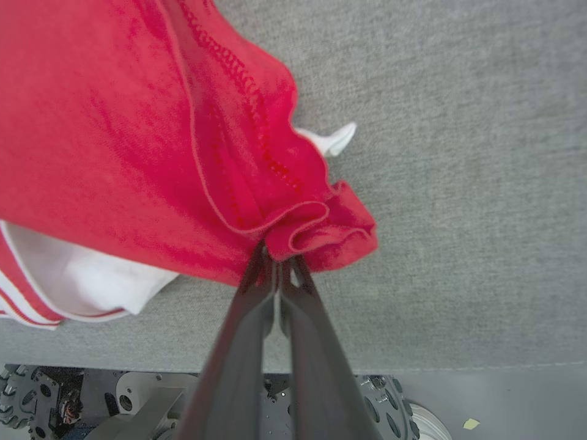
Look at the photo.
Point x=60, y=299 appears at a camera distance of 145mm.
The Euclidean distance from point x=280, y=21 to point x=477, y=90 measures 72mm.
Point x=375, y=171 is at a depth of 117mm.
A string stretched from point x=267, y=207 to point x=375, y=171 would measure 43mm.
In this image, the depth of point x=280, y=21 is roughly 106mm.
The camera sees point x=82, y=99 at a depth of 107mm.
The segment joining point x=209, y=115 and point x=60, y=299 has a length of 127mm.
